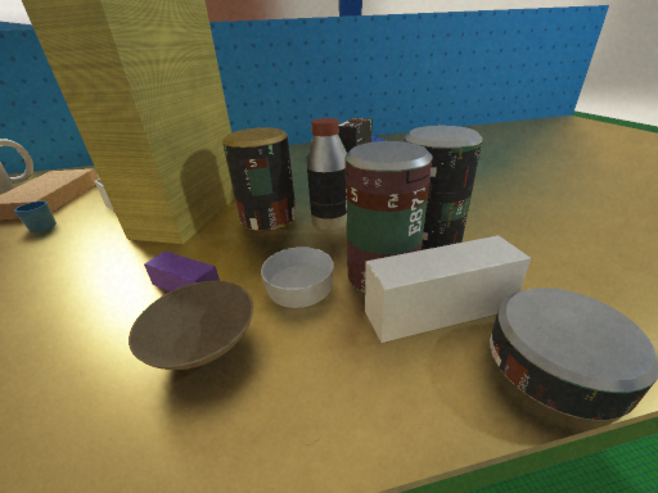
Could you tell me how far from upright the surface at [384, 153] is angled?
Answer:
90 deg
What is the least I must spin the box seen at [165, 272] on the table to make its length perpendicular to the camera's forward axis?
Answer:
27 deg
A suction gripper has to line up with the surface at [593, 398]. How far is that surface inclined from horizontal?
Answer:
90 deg
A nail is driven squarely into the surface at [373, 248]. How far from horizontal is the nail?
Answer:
0 deg
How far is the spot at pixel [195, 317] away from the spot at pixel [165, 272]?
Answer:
5.9 cm
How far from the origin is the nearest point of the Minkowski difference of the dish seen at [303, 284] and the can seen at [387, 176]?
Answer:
1.3 cm
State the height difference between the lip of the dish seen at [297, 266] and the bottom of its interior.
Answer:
1.9 cm
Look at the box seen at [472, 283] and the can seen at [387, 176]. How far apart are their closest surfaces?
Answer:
0.7 cm
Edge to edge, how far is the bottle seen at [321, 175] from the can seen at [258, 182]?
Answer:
2.1 cm
